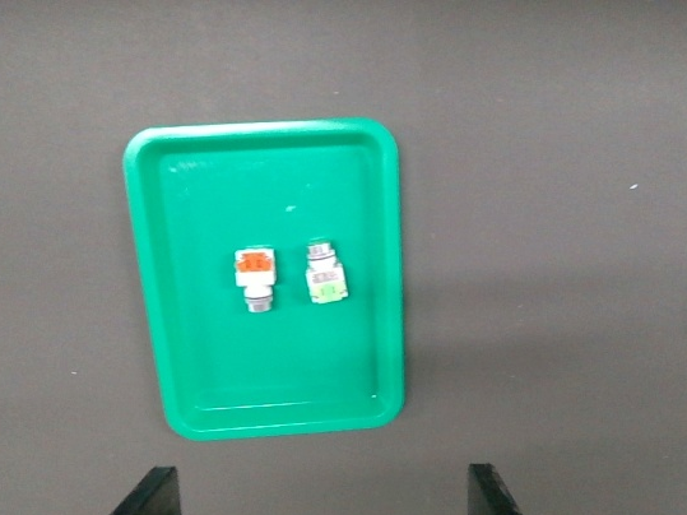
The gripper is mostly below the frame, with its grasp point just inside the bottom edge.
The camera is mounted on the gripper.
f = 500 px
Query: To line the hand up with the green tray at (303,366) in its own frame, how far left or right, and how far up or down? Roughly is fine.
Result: Left by 5 cm, then down by 4 cm.
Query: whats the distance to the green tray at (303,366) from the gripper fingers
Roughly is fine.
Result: Approx. 41 cm.
